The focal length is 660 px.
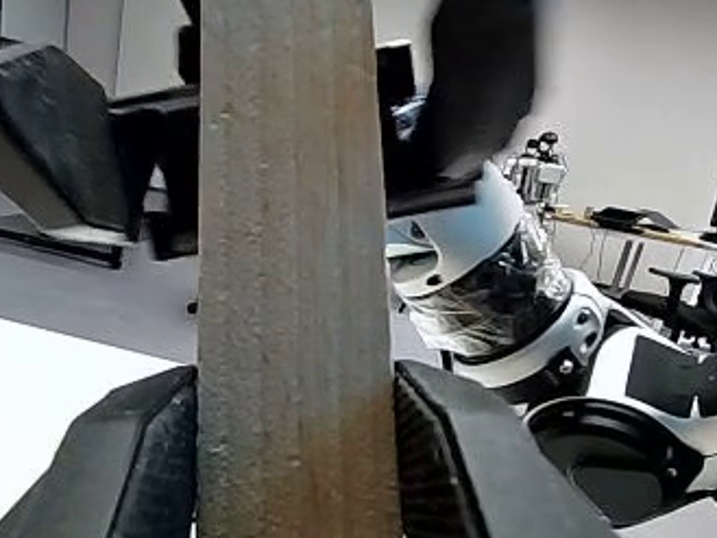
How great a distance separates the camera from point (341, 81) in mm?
110

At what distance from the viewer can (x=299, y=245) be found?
3.92 inches

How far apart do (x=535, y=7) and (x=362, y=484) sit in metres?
0.104

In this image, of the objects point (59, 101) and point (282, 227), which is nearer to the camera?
point (282, 227)

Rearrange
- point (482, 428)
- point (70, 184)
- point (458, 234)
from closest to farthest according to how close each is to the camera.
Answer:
point (482, 428)
point (70, 184)
point (458, 234)

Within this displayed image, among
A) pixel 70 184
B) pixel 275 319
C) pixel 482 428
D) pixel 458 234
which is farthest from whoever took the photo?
pixel 458 234

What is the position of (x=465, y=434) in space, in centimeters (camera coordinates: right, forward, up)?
(1.2, 7.2, -1.8)

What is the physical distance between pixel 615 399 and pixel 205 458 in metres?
0.258

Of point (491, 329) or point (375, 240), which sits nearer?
point (375, 240)

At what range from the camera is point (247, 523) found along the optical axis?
3.25 inches

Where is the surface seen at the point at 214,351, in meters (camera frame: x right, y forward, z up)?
(-0.020, 0.092, -0.012)

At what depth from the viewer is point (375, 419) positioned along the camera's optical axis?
90mm

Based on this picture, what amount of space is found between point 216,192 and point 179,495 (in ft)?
0.152

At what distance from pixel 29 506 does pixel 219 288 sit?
4.3cm

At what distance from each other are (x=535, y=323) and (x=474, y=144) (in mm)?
169

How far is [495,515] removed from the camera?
0.200 feet

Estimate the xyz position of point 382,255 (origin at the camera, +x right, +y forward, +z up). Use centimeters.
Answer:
(0.3, 10.0, 0.2)

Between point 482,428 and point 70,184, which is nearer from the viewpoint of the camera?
point 482,428

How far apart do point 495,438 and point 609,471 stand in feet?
0.842

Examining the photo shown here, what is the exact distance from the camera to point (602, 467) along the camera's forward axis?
300 millimetres

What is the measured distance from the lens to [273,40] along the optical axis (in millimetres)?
113

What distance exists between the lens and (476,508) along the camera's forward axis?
2.45 inches

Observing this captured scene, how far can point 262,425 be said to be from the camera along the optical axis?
88mm
